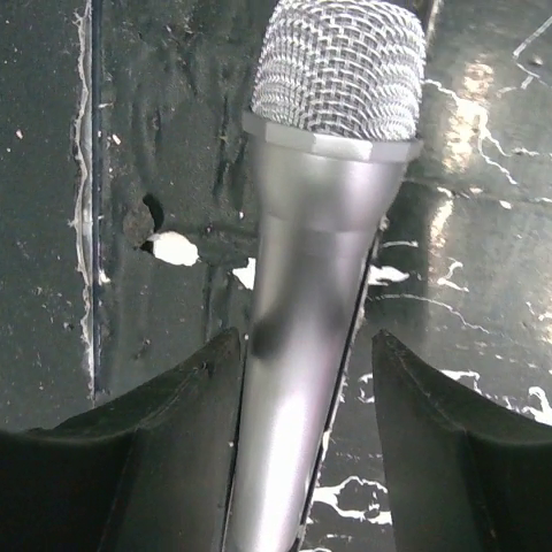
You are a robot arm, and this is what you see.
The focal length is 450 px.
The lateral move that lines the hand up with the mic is 6 mm right.
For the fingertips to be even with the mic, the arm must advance 15 mm.
